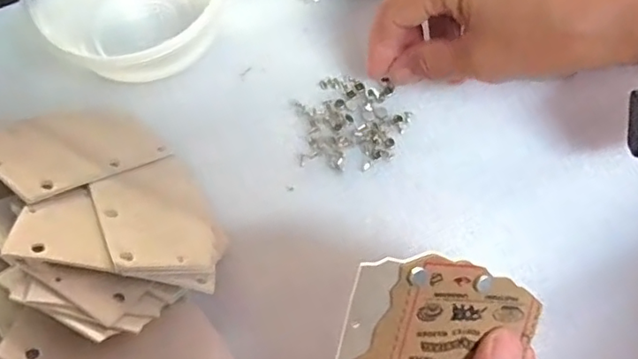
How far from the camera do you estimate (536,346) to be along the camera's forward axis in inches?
10.90

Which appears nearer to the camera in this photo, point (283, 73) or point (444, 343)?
point (444, 343)

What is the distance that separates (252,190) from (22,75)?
163 millimetres

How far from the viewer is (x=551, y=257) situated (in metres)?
0.295

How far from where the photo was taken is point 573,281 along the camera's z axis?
0.290 metres

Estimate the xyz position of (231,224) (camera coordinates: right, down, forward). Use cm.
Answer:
(-4.5, 2.3, 30.5)

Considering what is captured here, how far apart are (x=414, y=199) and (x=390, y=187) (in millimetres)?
15

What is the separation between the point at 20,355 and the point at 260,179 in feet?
0.452

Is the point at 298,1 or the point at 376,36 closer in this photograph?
the point at 376,36

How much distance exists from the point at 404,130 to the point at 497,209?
0.067 meters

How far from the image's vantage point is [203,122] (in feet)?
1.107

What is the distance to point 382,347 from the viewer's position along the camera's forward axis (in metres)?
0.207

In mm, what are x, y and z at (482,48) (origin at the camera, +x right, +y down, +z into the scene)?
(77, -62, 264)

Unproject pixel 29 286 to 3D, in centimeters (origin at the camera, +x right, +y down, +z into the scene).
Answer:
(-11.4, 4.2, 23.5)

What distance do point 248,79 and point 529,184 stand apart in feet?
0.574

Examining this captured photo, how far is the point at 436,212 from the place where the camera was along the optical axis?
0.305 meters

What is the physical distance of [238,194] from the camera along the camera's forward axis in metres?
0.314

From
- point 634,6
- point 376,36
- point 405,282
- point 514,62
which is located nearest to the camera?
point 405,282

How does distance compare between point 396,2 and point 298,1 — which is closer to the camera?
point 396,2

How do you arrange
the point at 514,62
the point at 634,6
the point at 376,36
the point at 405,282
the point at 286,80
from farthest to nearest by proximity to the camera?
1. the point at 286,80
2. the point at 376,36
3. the point at 514,62
4. the point at 634,6
5. the point at 405,282

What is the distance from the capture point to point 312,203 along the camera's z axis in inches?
12.22

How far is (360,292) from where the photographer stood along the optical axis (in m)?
0.199

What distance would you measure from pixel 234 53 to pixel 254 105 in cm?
4.1
